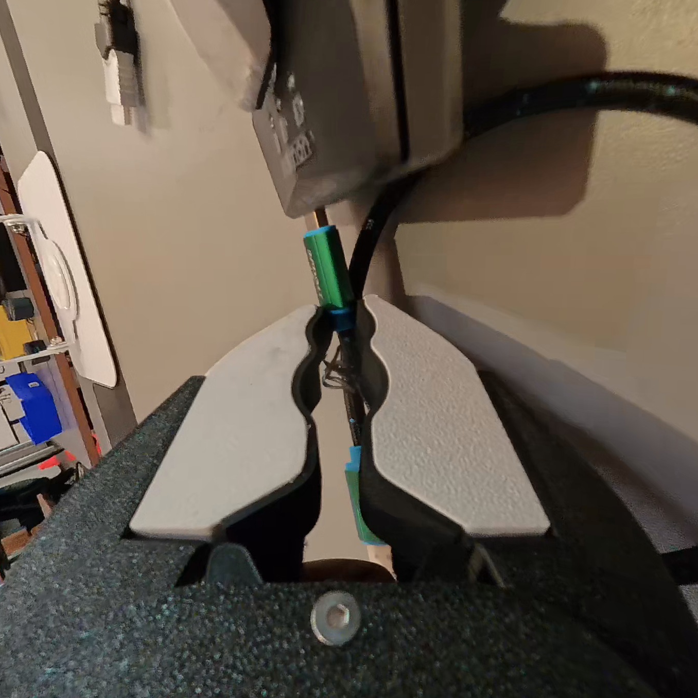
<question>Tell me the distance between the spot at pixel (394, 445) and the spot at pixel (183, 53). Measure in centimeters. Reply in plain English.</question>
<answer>Looks like 21.0 cm.</answer>
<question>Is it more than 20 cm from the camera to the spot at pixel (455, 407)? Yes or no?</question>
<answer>no</answer>
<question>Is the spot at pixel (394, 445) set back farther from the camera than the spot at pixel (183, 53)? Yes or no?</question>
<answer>no</answer>
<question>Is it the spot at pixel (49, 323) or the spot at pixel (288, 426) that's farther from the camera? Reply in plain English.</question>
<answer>The spot at pixel (49, 323).</answer>
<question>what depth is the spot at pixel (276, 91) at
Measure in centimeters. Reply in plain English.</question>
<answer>Roughly 9.5 cm from the viewpoint.</answer>
